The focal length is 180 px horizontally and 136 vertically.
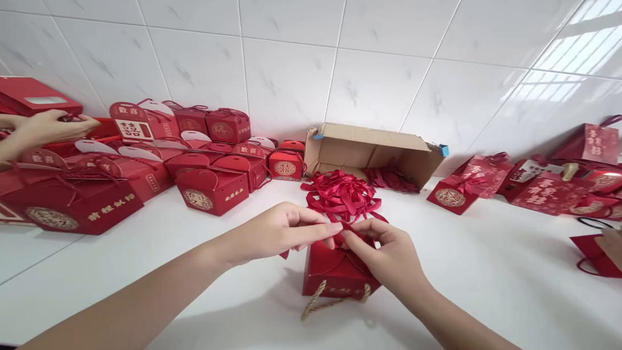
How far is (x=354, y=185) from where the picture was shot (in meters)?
0.453

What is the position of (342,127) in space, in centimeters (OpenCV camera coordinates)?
(9.2, -18.4, 51.3)

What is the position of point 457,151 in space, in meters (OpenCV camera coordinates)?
(0.519, -0.112, 0.601)

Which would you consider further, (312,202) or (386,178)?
(386,178)

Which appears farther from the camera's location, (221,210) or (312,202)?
(312,202)

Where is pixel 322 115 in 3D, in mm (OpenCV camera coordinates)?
(39, -255, 571)

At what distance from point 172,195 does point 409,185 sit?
632 millimetres

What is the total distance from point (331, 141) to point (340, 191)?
0.864 ft

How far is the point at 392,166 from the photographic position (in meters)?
0.634

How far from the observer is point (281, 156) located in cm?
50.2

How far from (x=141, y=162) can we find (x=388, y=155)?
25.94 inches

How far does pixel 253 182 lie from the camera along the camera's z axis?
0.457 meters

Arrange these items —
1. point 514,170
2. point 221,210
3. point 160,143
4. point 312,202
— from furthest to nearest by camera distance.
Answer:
point 514,170 > point 160,143 > point 312,202 > point 221,210

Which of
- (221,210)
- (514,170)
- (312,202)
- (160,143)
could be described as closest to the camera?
(221,210)

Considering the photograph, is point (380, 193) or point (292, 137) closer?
point (380, 193)

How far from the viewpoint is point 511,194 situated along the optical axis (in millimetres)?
548

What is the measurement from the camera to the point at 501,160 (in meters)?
0.490

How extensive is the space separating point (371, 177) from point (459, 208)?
252 mm

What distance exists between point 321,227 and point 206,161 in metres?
0.379

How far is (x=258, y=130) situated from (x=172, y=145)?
0.252 metres

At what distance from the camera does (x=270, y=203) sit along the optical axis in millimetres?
438

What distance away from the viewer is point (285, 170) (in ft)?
1.726

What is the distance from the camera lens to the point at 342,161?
665 millimetres
